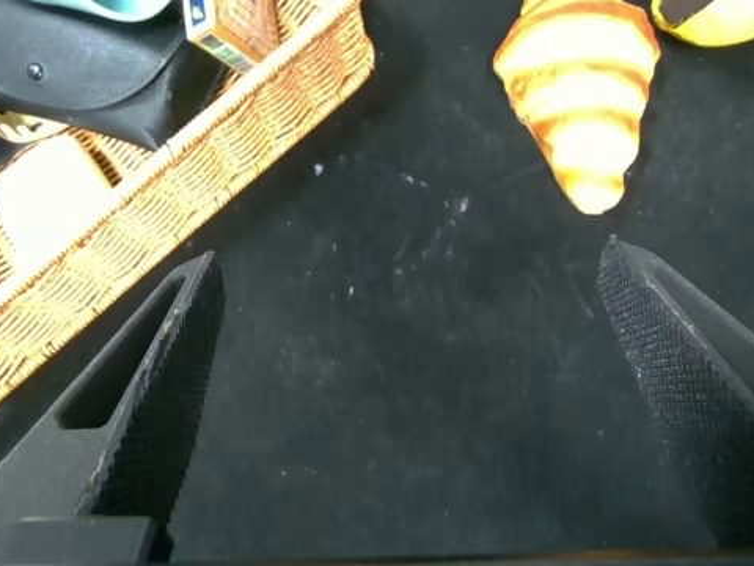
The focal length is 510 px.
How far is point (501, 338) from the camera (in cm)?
26.8
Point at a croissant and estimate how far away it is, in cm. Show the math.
Pixel: (577, 57)
Edge pixels: (505, 84), (641, 115)
Size in pixels = √((641 − 505)² + (115 − 84)²) = 139 px
Physical size ≈ 7.4 cm
Depth = focal length × physical size ÷ size in pixels = 510 × 7.4 ÷ 139 = 27.2 cm
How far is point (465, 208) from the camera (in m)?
0.29
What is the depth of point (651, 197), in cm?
27.7
